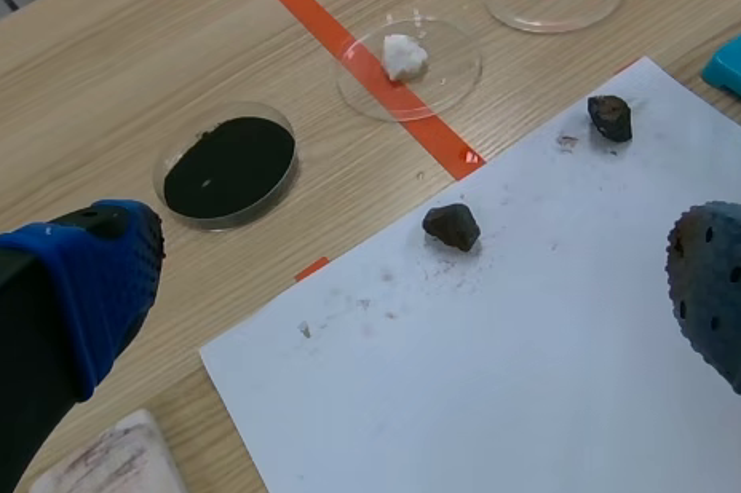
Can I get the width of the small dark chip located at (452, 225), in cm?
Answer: Approximately 2.8 cm
